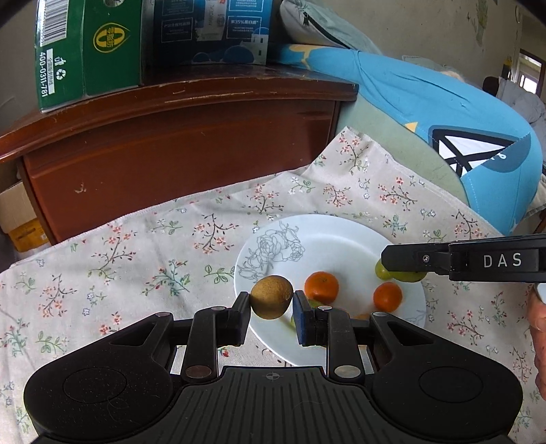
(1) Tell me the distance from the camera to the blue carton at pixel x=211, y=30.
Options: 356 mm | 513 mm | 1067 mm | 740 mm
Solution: 356 mm
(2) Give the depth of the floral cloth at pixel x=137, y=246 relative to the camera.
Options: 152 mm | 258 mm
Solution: 258 mm
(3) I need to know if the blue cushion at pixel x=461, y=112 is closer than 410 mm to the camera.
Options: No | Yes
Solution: Yes
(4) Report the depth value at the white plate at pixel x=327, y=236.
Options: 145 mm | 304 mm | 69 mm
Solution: 304 mm
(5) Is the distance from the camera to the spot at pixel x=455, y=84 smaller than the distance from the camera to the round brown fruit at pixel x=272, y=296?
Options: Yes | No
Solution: No
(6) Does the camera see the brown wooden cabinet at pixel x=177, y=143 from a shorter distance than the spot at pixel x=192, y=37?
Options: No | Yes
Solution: Yes
